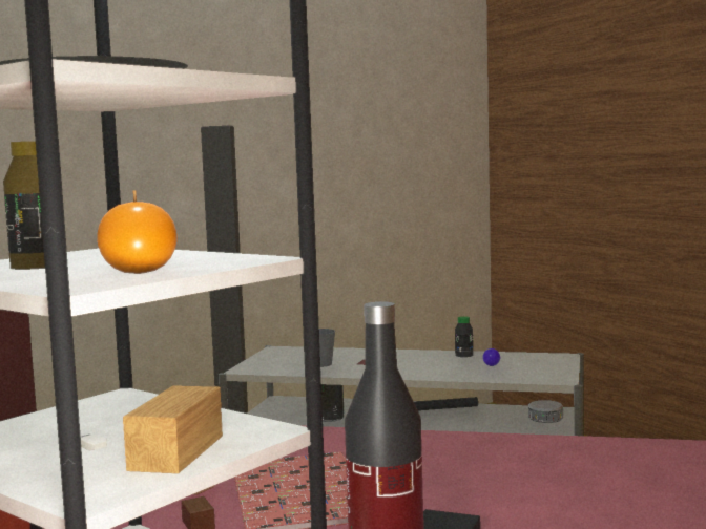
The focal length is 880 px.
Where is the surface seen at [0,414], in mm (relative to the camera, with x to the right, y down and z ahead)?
(-800, 340, 1997)

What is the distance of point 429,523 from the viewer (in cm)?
100.3

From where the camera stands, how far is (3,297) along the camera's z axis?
676mm

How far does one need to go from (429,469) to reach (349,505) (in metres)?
0.397

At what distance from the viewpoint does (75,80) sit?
62.9 centimetres

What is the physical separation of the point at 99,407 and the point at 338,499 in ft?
1.118

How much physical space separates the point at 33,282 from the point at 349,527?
0.389m

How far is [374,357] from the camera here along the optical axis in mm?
847

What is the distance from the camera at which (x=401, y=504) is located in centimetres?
84.3

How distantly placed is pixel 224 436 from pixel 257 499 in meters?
0.324

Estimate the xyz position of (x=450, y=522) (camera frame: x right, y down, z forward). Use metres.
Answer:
(0.111, 0.296, 1.004)

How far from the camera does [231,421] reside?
889mm

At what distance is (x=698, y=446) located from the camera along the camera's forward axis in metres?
1.299

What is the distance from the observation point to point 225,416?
2.981ft

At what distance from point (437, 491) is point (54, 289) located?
2.271ft

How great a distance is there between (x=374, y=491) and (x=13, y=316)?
1456mm

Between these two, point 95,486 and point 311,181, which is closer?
point 95,486

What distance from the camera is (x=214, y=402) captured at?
82.2 centimetres

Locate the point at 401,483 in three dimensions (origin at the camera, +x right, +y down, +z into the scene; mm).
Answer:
(47, 210, 841)
